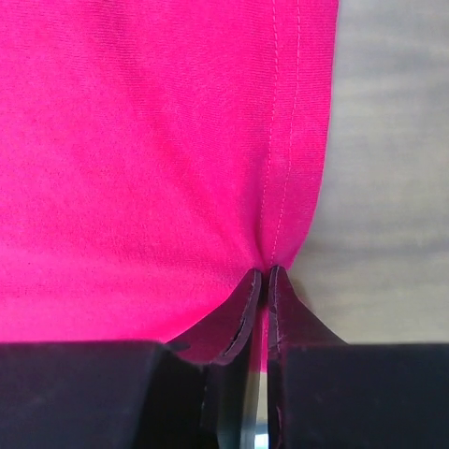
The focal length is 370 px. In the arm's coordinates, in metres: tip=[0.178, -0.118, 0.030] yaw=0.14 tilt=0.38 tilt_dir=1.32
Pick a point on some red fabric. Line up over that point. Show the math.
Red fabric: pixel (152, 130)
Where the gripper would land: (265, 264)
Gap right in the picture ≈ -0.035 m
Gap up in the picture ≈ 0.058 m
Picture right, in the arm's axes = (cos(yaw), sin(yaw)) = (cos(0.14), sin(0.14)) = (0.990, 0.140)
Picture up, in the arm's axes = (-sin(yaw), cos(yaw)) = (-0.140, 0.990)
Move = gap right × picture right + gap up × picture up = -0.035 × (0.990, 0.140) + 0.058 × (-0.140, 0.990) = (-0.043, 0.053) m
New position = tip + move = (0.178, -0.118) + (-0.043, 0.053) = (0.135, -0.065) m
Distance to move = √((-0.043)² + 0.053²) = 0.068 m
Lined up to begin with (within 0.02 m)? 0.068 ≥ 0.02, so no
